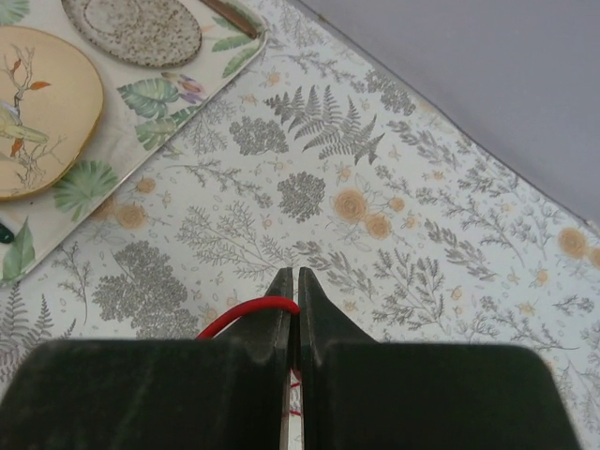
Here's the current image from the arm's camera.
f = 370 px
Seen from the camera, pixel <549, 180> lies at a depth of 18.7 in.
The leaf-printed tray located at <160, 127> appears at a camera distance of 17.0 in.
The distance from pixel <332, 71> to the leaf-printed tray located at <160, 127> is 9.1 in.
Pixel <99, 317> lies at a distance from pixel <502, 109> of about 20.4 in.
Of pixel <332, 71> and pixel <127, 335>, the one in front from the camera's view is pixel <127, 335>.
